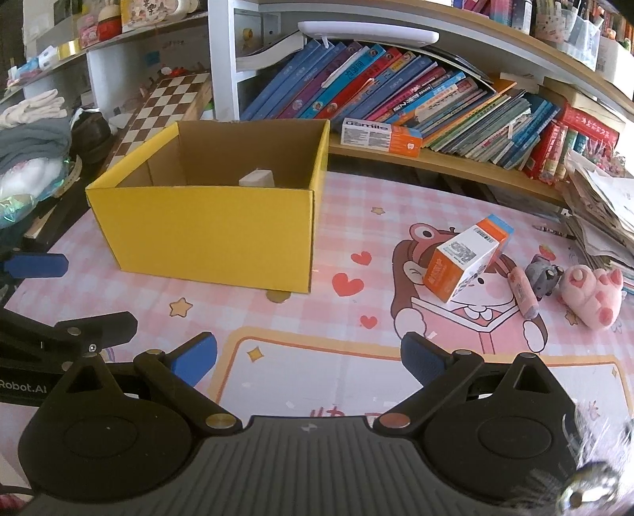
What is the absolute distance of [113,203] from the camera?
0.244 meters

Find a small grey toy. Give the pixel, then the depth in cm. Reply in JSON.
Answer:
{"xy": [545, 274], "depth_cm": 27.8}

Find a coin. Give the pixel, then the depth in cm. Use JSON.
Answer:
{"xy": [278, 296], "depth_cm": 29.9}

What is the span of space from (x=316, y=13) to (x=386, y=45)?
0.248 metres

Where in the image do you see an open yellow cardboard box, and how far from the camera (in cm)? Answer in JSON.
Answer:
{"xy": [206, 230], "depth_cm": 25.6}

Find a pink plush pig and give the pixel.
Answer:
[594, 296]

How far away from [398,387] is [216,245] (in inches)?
8.19

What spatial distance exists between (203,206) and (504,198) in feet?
2.279

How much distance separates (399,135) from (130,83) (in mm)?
744

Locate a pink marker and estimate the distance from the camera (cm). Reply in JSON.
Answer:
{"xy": [524, 292], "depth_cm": 28.3}

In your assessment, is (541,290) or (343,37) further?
(343,37)

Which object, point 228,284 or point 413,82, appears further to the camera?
point 413,82

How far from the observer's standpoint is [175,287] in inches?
11.93

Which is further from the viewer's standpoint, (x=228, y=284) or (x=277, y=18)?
(x=277, y=18)

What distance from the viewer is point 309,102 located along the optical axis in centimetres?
50.8

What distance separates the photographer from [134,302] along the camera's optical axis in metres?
0.285

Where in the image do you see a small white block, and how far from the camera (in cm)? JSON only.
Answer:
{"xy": [256, 179], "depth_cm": 36.3}

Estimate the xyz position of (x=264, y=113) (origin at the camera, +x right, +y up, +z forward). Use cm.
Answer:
(-8.7, 30.4, 53.9)

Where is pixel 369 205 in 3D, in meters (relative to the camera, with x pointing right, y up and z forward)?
(0.093, 0.088, 0.429)

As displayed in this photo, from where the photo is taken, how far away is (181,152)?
0.418 meters

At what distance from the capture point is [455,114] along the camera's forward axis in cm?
46.4

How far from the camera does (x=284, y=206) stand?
0.761 feet

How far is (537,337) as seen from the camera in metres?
0.258
